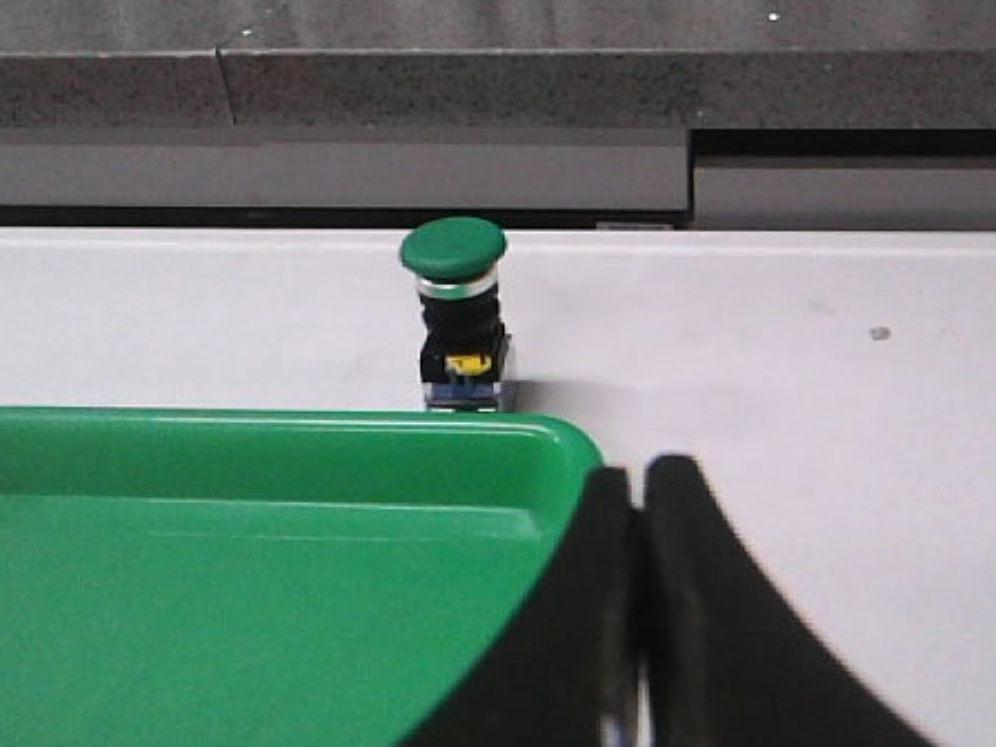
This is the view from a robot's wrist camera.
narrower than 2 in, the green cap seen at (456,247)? Yes
